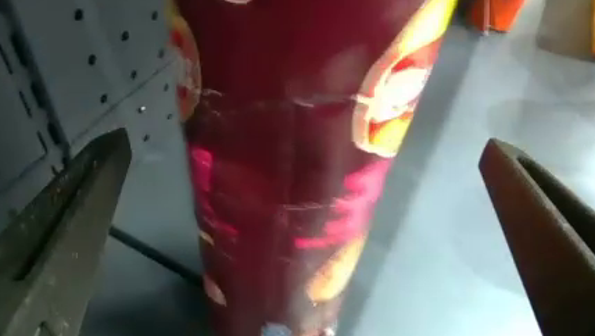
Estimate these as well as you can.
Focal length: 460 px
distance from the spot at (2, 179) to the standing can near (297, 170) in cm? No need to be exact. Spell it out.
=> Fifteen centimetres
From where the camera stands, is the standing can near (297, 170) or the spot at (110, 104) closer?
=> The standing can near (297, 170)
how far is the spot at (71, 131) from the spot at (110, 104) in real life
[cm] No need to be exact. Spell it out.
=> Three centimetres
